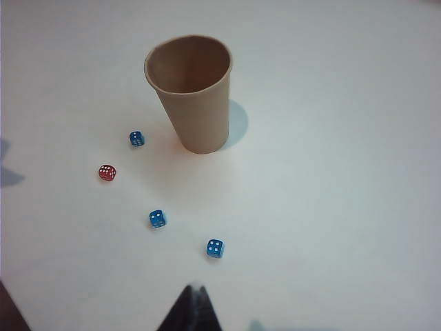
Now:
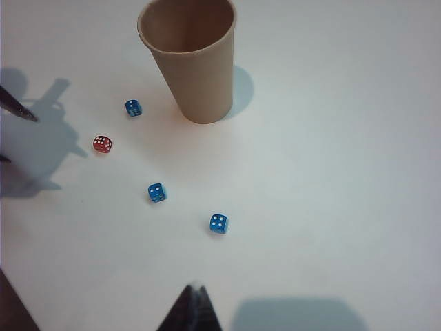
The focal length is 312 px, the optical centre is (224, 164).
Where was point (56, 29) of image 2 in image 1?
[66, 65]
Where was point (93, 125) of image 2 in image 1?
[98, 155]
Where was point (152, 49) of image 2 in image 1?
[157, 89]
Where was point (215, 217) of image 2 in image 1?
[211, 242]
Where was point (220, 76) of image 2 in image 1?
[217, 113]
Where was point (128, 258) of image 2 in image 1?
[129, 281]
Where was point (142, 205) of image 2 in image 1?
[143, 230]
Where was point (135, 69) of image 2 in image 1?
[139, 102]
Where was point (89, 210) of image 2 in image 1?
[93, 235]
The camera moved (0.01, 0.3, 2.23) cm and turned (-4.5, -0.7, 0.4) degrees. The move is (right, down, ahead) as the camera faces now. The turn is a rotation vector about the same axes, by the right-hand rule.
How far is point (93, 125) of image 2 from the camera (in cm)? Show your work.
Match in image 1: (98, 155)
Lens distortion: small
Without the rotation = (98, 155) rotated by (4.5, 0.7, -0.4) degrees = (102, 131)
Parallax in x = 102 - 93 = 9 px, too small to triangulate
Depth by eye: about 31.3 cm
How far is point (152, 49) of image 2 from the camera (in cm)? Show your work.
Match in image 1: (157, 89)
Lens distortion: small
Without the rotation = (157, 89) rotated by (4.5, 0.7, -0.4) degrees = (159, 63)
Parallax in y = 63 - 49 = 14 px
Pixels from centre = 63 - 164 = -101 px
Depth = (focal length * move down - pixels from centre * move ahead) / parallax = (312 * 0.3 - (-101) * 2.23) / 14 = (93.6 - (-225.23)) / 14 = 318.83 / 14 = 22.8 cm
